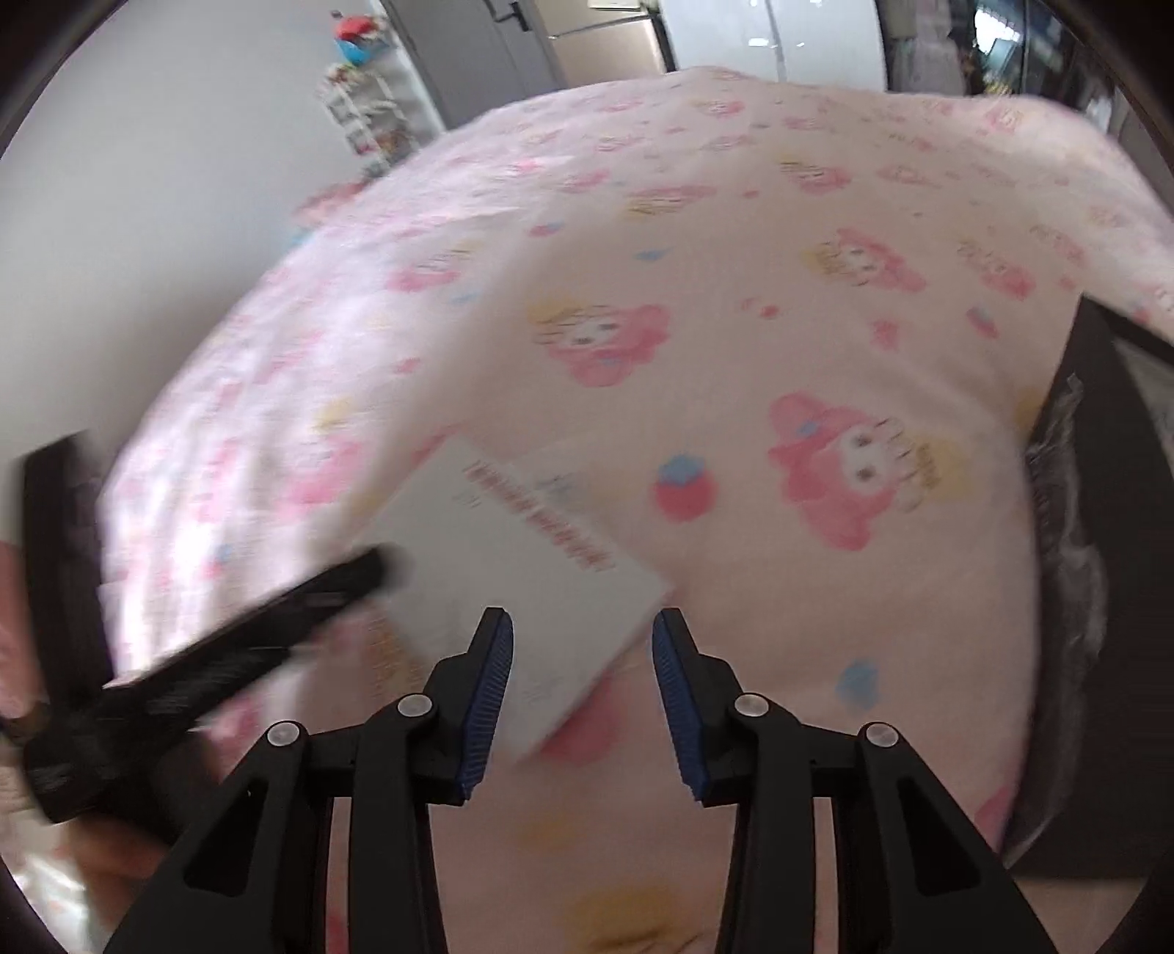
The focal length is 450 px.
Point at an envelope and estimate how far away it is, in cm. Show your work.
Pixel: (514, 559)
Edge pixels: (427, 664), (567, 509)
Size in the image = sqrt((567 - 427)^2 + (664 - 509)^2) = 209 px
True size: about 9.5 cm
Depth = focal length * true size / size in the image = 450 * 9.5 / 209 = 20.5 cm
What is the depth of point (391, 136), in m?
1.631
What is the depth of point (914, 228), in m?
0.263
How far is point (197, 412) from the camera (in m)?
0.445
